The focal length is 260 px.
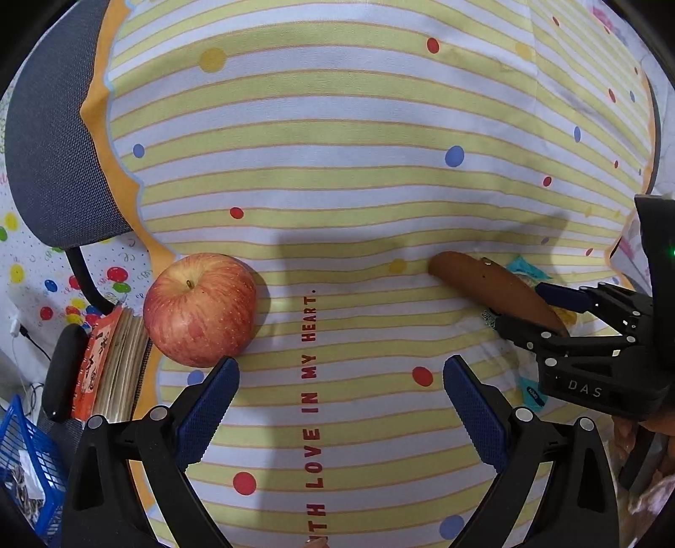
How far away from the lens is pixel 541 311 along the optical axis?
0.519 ft

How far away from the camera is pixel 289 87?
0.319ft

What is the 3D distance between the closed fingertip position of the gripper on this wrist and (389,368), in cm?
4.5

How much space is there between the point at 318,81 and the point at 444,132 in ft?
0.25

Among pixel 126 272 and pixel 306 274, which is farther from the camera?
pixel 126 272

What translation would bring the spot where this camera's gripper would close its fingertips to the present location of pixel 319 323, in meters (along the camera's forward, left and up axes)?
(0.058, 0.015, 0.008)

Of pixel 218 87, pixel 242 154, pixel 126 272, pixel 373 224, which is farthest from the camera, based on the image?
pixel 126 272

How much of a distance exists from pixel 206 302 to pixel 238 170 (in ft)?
0.25

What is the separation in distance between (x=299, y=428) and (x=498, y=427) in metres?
0.11

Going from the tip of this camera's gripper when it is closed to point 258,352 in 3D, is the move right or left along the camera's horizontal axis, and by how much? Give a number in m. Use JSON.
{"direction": "left", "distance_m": 0.057}

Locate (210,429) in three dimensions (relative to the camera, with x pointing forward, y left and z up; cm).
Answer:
(7.7, 4.7, -5.2)

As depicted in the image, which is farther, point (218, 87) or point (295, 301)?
point (295, 301)

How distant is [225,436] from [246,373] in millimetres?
47

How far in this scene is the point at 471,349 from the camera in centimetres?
16.3

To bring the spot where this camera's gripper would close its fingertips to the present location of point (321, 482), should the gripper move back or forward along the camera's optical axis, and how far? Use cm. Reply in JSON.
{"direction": "back", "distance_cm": 1.9}

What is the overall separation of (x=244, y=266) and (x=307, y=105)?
4.66 inches

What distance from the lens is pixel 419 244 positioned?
0.616ft

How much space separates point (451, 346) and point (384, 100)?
159 mm

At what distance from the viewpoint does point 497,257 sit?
0.21 m

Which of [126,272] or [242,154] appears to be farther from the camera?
[126,272]

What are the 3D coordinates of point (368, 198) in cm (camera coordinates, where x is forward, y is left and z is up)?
(15.0, -1.7, 5.3)

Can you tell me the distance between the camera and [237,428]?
0.14m

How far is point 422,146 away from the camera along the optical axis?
0.13 metres

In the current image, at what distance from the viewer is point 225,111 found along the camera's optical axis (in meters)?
0.10

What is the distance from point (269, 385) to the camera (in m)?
0.15

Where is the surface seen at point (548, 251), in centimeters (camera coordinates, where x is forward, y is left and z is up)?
(21.2, -22.5, 3.9)

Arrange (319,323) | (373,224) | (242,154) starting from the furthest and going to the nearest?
(319,323)
(373,224)
(242,154)
